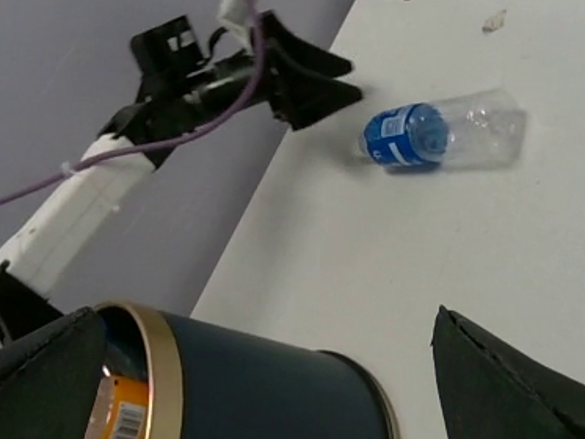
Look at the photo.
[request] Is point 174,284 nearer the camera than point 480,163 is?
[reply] No
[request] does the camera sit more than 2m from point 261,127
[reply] No
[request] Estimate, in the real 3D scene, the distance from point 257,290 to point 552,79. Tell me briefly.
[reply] The distance is about 0.451m.
